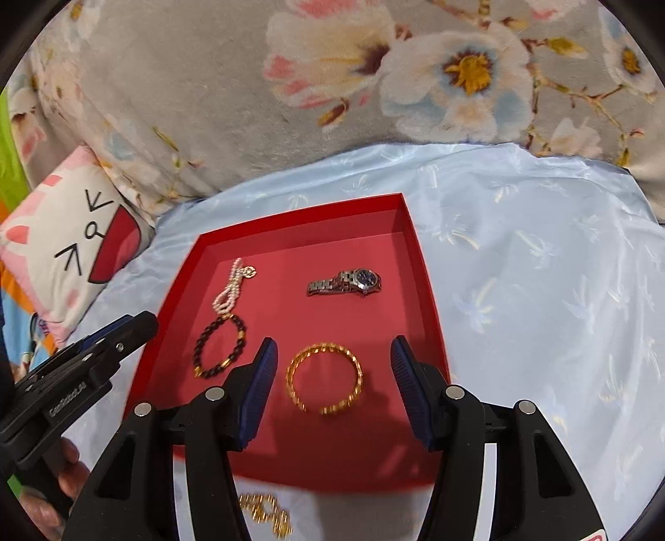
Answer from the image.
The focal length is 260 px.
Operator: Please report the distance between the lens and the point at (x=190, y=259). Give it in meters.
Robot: 0.262 m
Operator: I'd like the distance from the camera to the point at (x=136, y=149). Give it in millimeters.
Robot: 337 mm
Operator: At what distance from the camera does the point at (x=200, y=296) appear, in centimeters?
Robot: 27.0 cm
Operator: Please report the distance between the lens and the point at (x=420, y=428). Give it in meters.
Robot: 0.071 m
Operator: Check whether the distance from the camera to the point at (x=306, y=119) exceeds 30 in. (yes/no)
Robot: No
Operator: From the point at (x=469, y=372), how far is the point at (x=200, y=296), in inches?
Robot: 11.1 in
